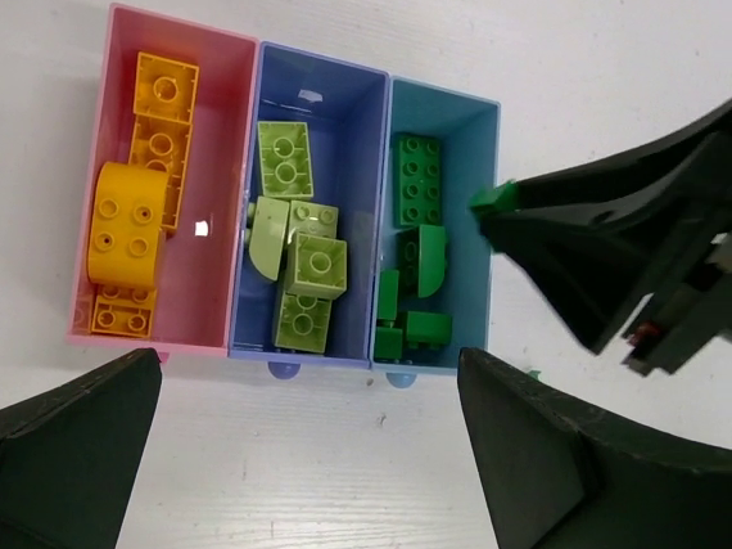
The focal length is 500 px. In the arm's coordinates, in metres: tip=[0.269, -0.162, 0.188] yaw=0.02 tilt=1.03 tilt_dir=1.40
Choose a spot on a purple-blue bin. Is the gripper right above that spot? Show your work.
Purple-blue bin: at (360, 156)
Going straight down, the gripper lands at: (252, 359)
Error right in the image ≈ 0.068 m
Error up in the image ≈ 0.122 m
Image right, in the arm's axes = (cos(yaw), sin(yaw)) = (cos(0.02), sin(0.02)) = (1.000, 0.020)
Image up, in the arm's axes = (-sin(yaw), cos(yaw)) = (-0.020, 1.000)
Move = error right × image right + error up × image up = 0.068 × (1.000, 0.020) + 0.122 × (-0.020, 1.000) = (0.066, 0.123) m
Goal = tip + move = (0.269, -0.162) + (0.066, 0.123) = (0.335, -0.039) m
Length of the move = √(0.066² + 0.123²) = 0.140 m
Lined up (within 0.02 m)? 0.140 ≥ 0.02, so no
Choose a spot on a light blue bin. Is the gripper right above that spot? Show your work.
Light blue bin: at (475, 265)
Going straight down, the gripper lands at: (252, 359)
Error right in the image ≈ 0.137 m
Error up in the image ≈ 0.056 m
Image right, in the arm's axes = (cos(yaw), sin(yaw)) = (cos(0.02), sin(0.02)) = (1.000, 0.020)
Image up, in the arm's axes = (-sin(yaw), cos(yaw)) = (-0.020, 1.000)
Move = error right × image right + error up × image up = 0.137 × (1.000, 0.020) + 0.056 × (-0.020, 1.000) = (0.136, 0.059) m
Goal = tip + move = (0.269, -0.162) + (0.136, 0.059) = (0.405, -0.103) m
Length of the move = √(0.136² + 0.059²) = 0.148 m
Lined up (within 0.02 m)? 0.148 ≥ 0.02, so no
